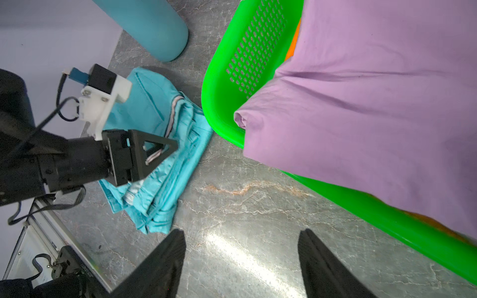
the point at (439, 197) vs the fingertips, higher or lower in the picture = higher
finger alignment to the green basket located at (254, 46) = right: 20mm / up: 101mm
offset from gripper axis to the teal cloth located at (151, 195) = left: 149mm / down: 108mm
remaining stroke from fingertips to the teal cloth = 157mm
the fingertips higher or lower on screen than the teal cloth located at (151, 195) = lower
